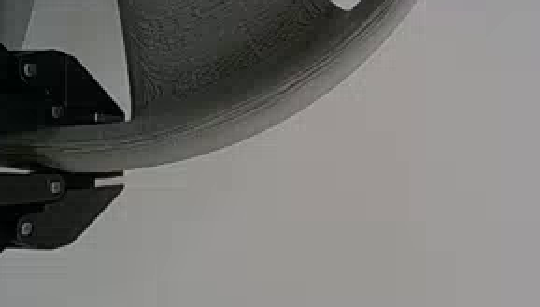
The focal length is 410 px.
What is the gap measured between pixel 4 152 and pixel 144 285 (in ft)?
0.684

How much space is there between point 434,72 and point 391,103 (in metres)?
0.038

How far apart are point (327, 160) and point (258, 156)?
1.96 inches

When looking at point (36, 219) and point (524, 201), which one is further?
point (524, 201)

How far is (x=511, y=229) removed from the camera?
0.293 metres

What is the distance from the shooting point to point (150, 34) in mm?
145

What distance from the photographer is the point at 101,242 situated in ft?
0.979

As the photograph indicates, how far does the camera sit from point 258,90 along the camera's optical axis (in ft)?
0.393

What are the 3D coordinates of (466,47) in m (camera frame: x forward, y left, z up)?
(0.280, -0.140, 0.075)

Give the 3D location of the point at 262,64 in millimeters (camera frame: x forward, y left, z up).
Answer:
(142, 3, 31)

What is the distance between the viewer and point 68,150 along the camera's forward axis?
116mm

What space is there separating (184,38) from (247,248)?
189 millimetres

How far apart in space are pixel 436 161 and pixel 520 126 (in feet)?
0.219

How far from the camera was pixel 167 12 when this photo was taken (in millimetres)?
145

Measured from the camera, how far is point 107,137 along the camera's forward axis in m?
0.118

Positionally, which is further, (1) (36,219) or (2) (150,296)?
(2) (150,296)

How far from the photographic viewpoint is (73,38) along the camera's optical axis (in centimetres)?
28.3

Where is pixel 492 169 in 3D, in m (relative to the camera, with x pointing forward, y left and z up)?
(0.289, -0.163, -0.012)

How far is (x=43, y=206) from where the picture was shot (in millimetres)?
116

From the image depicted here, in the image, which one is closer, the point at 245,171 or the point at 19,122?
the point at 19,122

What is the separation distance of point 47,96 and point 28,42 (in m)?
0.196
